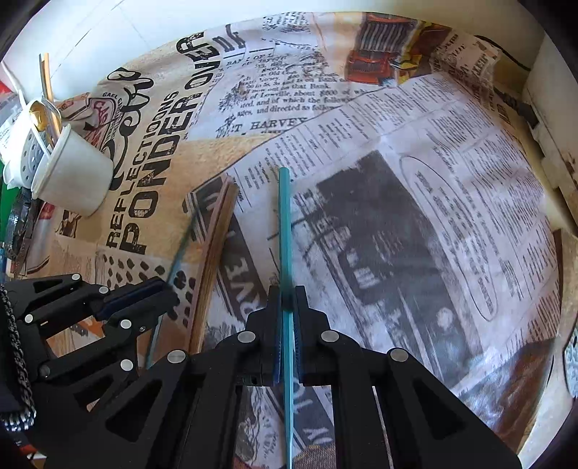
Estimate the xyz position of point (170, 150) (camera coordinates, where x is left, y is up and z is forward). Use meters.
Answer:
(0.110, 0.086, 0.187)

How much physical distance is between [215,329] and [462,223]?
180 mm

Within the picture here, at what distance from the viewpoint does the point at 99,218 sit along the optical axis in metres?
0.192

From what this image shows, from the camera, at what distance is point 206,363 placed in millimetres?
66

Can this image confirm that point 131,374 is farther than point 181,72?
No

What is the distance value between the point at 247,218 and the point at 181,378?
0.110 meters

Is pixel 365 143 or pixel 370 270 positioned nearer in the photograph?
pixel 370 270

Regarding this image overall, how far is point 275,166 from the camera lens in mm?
155

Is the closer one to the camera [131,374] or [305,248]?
[131,374]

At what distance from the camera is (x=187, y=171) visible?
0.173 m

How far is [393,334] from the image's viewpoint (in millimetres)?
110

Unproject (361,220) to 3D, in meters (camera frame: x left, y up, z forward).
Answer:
(-0.048, 0.011, 0.130)

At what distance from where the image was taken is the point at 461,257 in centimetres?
11.0

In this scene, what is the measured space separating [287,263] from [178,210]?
100 mm

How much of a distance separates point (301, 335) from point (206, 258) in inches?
3.50

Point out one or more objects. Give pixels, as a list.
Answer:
- black-and-white braided cord (25,391)

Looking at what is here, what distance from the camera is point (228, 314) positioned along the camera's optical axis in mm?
133

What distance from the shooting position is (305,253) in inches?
5.22
